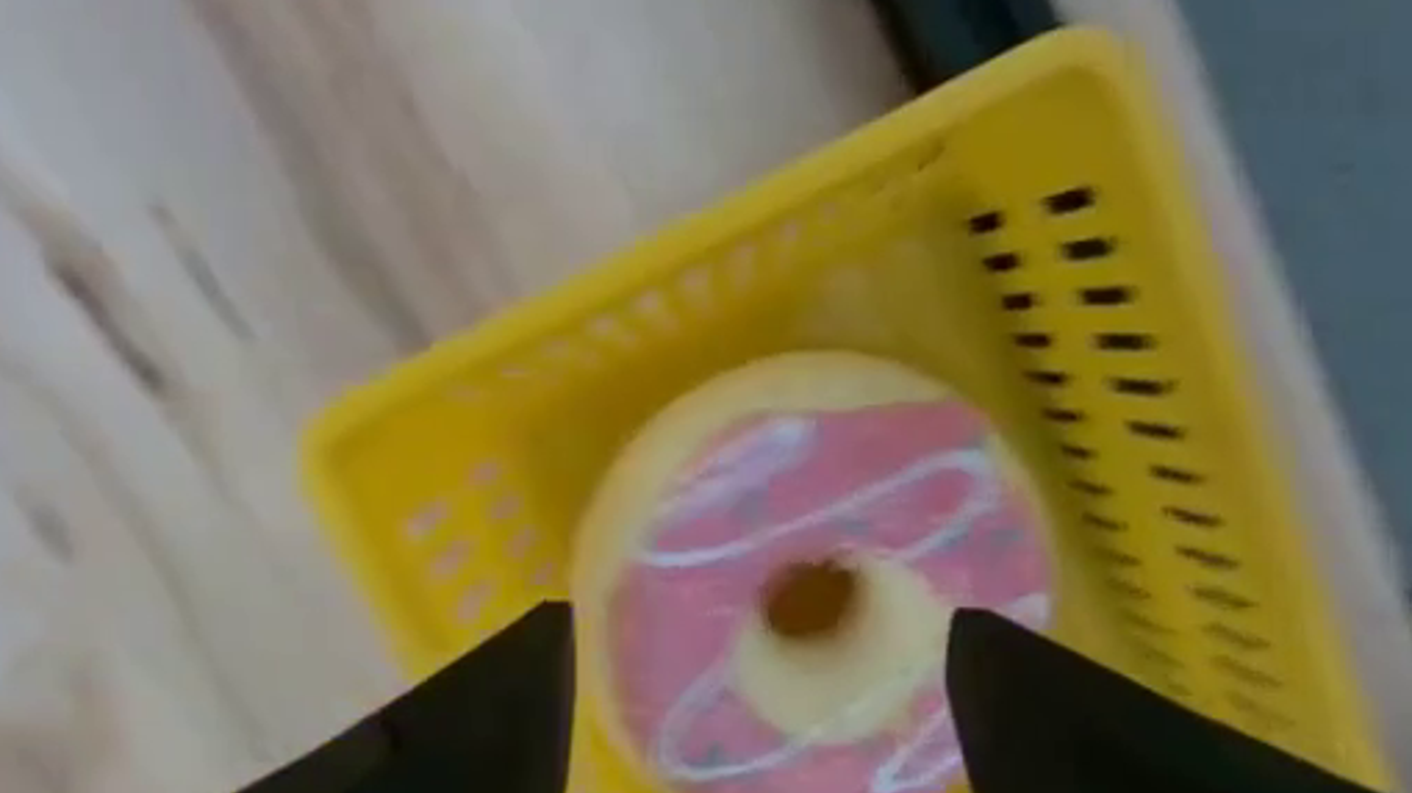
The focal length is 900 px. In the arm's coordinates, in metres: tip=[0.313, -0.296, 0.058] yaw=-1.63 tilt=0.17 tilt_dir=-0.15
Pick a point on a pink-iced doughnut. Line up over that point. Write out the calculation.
Pink-iced doughnut: at (819, 461)
Spot straight below the gripper: (745, 574)
Offset right in the image ≈ 0.011 m
Offset up in the image ≈ 0.017 m
Image right, in the arm's axes = (cos(yaw), sin(yaw)) = (cos(-1.63), sin(-1.63)) = (-0.059, -0.998)
Image up, in the arm's axes = (-sin(yaw), cos(yaw)) = (0.998, -0.059)
Move = offset right × image right + offset up × image up = 0.011 × (-0.059, -0.998) + 0.017 × (0.998, -0.059) = (0.016, -0.012) m
Goal = tip + move = (0.313, -0.296) + (0.016, -0.012) = (0.329, -0.308) m
Distance to move = √(0.016² + (-0.012)²) = 0.02000 m
Already lined up (within 0.02 m)? 0.02000 ≥ 0.02, so no
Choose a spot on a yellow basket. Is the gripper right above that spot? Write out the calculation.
Yellow basket: at (972, 248)
Spot straight below the gripper: (745, 574)
Offset right in the image ≈ 0.040 m
Offset up in the image ≈ 0.050 m
Image right, in the arm's axes = (cos(yaw), sin(yaw)) = (cos(-1.63), sin(-1.63)) = (-0.059, -0.998)
Image up, in the arm's axes = (-sin(yaw), cos(yaw)) = (0.998, -0.059)
Move = offset right × image right + offset up × image up = 0.040 × (-0.059, -0.998) + 0.050 × (0.998, -0.059) = (0.048, -0.043) m
Goal = tip + move = (0.313, -0.296) + (0.048, -0.043) = (0.361, -0.339) m
Distance to move = √(0.048² + (-0.043)²) = 0.064 m
Lined up (within 0.02 m)? 0.064 ≥ 0.02, so no
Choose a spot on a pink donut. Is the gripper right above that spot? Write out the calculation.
Pink donut: at (880, 483)
Spot straight below the gripper: (745, 574)
Offset right in the image ≈ 0.021 m
Offset up in the image ≈ 0.013 m
Image right, in the arm's axes = (cos(yaw), sin(yaw)) = (cos(-1.63), sin(-1.63)) = (-0.059, -0.998)
Image up, in the arm's axes = (-sin(yaw), cos(yaw)) = (0.998, -0.059)
Move = offset right × image right + offset up × image up = 0.021 × (-0.059, -0.998) + 0.013 × (0.998, -0.059) = (0.012, -0.022) m
Goal = tip + move = (0.313, -0.296) + (0.012, -0.022) = (0.325, -0.318) m
Distance to move = √(0.012² + (-0.022)²) = 0.025 m
Lined up (within 0.02 m)? 0.025 ≥ 0.02, so no
